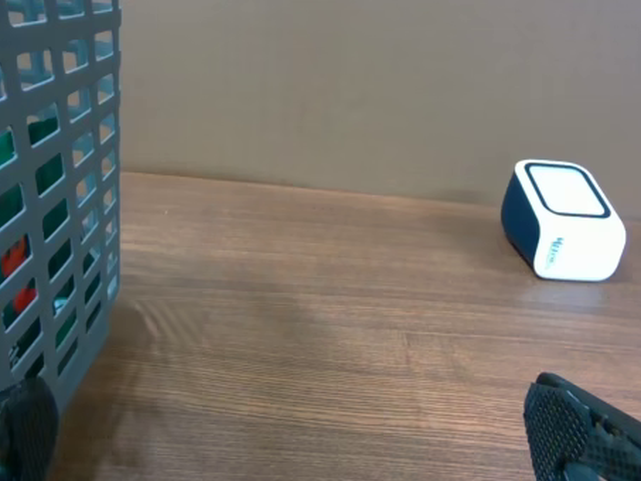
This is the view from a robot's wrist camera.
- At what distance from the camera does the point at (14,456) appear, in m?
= 0.079
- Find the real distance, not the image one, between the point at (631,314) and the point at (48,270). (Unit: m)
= 0.485
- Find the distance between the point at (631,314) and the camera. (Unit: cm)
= 44.3
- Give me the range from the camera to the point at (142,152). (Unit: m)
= 0.614
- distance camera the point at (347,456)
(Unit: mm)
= 281
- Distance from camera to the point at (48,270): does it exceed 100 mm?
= yes
